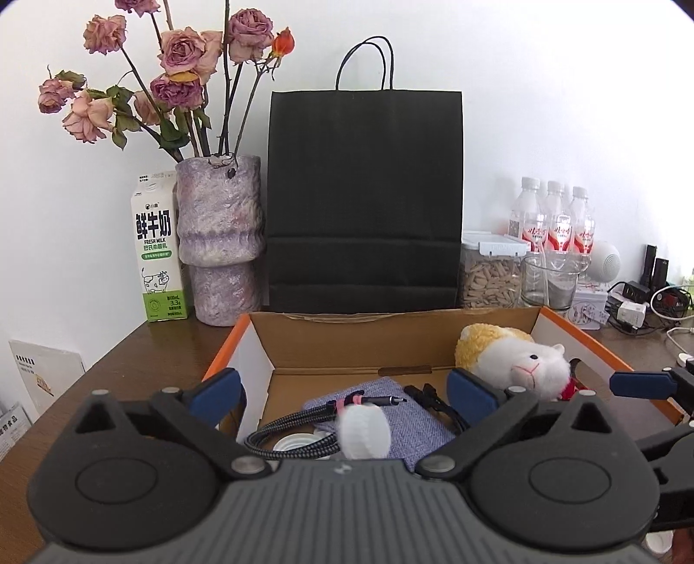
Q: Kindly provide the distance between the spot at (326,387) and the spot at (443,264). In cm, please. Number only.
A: 22.2
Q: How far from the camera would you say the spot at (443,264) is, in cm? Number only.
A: 41.3
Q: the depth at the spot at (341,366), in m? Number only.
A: 0.334
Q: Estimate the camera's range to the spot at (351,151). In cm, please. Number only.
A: 38.3
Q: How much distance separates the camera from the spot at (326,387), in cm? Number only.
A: 31.1
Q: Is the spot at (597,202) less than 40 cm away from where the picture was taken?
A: Nope.
